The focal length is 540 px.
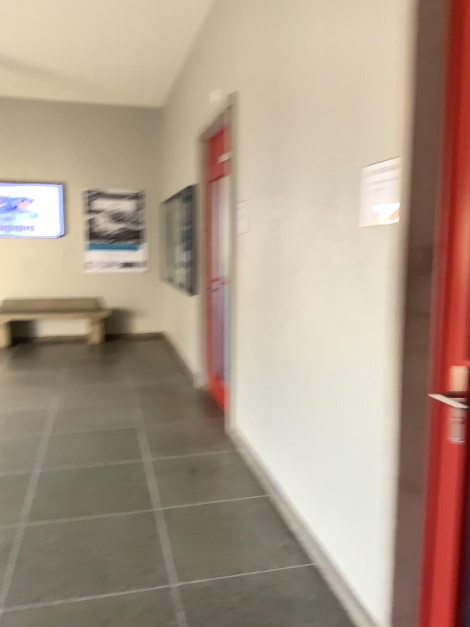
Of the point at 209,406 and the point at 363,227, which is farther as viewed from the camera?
the point at 209,406

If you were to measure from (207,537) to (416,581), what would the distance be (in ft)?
3.67

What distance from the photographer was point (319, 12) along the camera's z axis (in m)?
2.37

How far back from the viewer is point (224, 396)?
454 centimetres

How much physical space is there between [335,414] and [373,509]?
445 millimetres

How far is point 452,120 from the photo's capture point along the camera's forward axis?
62.5 inches

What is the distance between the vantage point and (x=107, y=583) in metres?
2.30

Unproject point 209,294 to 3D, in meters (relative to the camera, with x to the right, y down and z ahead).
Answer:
(-0.23, -0.17, 4.93)

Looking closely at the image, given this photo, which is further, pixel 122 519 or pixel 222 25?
pixel 222 25

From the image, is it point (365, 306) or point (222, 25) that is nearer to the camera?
point (365, 306)

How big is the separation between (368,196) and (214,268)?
2.92 meters

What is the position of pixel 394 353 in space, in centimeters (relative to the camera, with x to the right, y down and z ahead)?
(51, 13, 175)

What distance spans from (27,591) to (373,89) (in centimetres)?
238

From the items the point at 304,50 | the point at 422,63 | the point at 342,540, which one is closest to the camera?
the point at 422,63

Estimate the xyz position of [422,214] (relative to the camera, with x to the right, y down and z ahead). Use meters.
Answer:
(0.57, -0.30, 1.65)

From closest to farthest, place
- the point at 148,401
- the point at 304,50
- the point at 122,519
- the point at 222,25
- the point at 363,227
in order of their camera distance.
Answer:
the point at 363,227 < the point at 304,50 < the point at 122,519 < the point at 222,25 < the point at 148,401

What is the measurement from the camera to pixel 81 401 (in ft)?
15.5

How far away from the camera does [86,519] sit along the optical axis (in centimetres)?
280

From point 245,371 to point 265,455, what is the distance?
2.22ft

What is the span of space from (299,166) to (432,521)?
171 cm

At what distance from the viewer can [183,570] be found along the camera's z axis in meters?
2.38

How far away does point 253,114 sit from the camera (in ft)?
11.3

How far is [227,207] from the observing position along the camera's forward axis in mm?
4347
